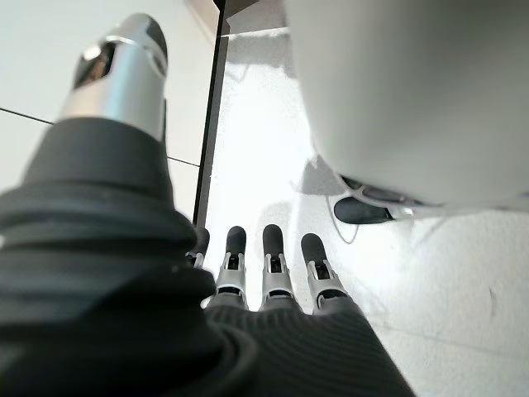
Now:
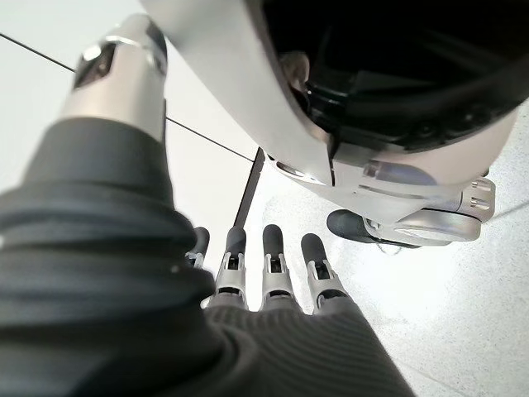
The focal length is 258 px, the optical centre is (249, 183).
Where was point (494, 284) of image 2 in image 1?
[423, 236]
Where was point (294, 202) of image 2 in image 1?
[246, 197]
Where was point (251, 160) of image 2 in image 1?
[197, 166]
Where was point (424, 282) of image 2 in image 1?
[367, 247]
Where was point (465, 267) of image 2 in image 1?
[398, 226]
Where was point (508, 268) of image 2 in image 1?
[432, 219]
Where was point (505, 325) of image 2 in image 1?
[439, 270]
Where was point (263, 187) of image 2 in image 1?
[214, 188]
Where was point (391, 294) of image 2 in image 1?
[342, 264]
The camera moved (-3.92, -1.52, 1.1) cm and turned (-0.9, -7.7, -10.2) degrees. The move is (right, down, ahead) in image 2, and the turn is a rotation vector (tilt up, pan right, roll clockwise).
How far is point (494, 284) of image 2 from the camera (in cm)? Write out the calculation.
In image 1: (423, 236)
Lens distortion: too large to triangulate
Estimated depth ≈ 46.7 cm
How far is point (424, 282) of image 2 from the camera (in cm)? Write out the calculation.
In image 1: (367, 247)
Lens distortion: too large to triangulate
Estimated depth ≈ 51.0 cm
